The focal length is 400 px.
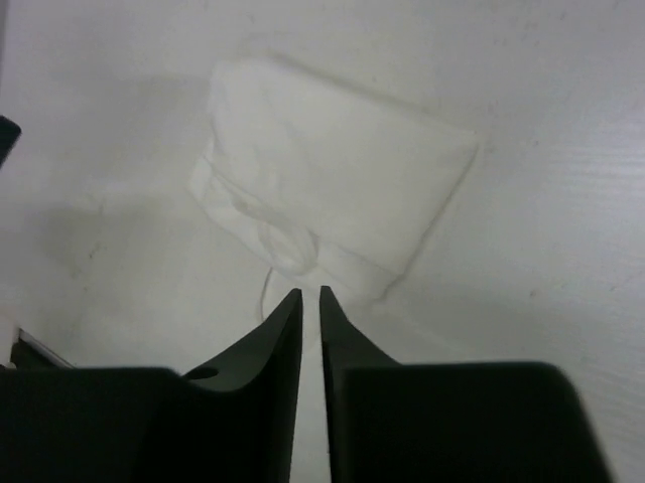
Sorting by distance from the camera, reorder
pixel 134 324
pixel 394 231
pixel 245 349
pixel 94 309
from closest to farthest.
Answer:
pixel 245 349 < pixel 394 231 < pixel 134 324 < pixel 94 309

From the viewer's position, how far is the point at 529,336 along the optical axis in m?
0.180

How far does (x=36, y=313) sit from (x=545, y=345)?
0.500 m

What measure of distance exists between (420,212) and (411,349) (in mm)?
73

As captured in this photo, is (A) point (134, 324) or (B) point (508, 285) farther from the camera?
(A) point (134, 324)

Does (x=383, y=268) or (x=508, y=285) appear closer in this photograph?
(x=508, y=285)

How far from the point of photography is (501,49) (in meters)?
0.190

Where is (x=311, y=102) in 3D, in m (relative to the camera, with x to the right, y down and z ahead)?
(-0.008, -0.090, 0.248)

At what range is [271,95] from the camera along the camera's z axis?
0.875 ft

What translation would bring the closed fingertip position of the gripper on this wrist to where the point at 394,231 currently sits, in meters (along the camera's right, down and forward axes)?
(0.043, -0.026, 0.068)

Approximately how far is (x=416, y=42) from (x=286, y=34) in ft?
0.309

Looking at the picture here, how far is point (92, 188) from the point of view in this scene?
15.17 inches

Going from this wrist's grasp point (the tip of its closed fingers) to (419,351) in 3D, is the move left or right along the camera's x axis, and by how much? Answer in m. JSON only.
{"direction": "right", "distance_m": 0.055}

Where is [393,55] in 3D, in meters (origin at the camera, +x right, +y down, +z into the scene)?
(0.039, -0.106, 0.220)

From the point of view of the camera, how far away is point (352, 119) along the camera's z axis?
233mm

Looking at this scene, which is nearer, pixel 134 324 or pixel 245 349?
pixel 245 349

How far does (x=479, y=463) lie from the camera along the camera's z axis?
0.095ft

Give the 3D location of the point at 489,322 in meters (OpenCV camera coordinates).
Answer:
(0.079, 0.037, 0.190)

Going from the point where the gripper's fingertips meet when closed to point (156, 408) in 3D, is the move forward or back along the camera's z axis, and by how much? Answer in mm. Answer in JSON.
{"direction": "back", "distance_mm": 113}

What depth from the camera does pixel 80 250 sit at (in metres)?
0.395

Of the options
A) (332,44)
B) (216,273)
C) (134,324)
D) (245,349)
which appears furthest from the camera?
(134,324)

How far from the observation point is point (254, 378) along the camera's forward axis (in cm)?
7.0

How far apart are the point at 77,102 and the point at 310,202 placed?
321 mm

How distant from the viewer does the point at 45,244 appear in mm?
435

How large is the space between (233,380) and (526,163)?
0.170 meters

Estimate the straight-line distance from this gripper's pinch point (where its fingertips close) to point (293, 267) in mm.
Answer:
104

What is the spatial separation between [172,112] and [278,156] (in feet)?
0.404
